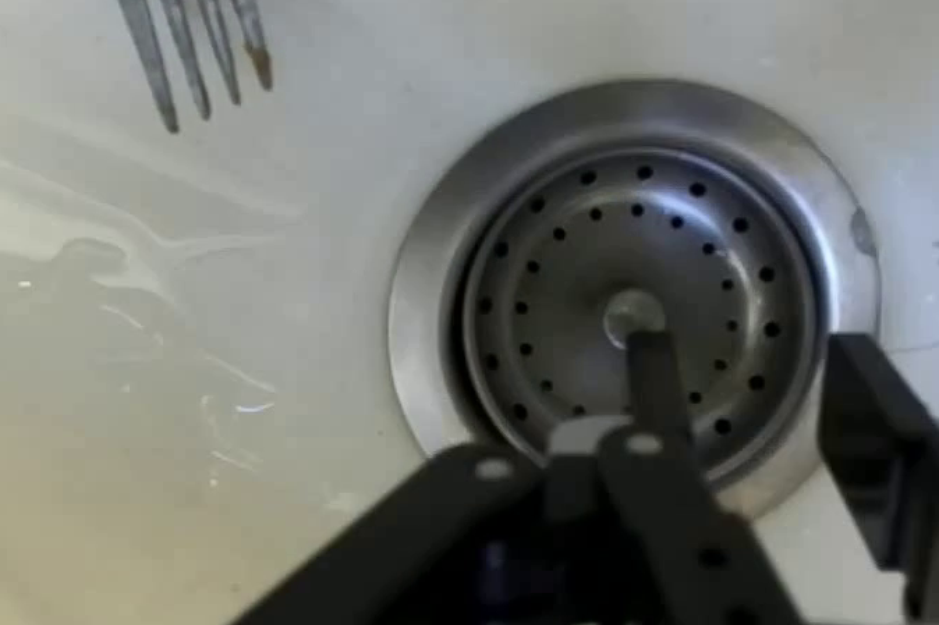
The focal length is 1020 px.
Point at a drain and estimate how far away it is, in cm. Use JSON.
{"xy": [428, 299], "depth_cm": 22.3}
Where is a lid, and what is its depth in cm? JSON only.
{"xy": [616, 245], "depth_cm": 22.5}
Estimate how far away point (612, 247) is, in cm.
22.5
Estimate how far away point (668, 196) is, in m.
0.222
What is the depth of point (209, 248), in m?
0.215
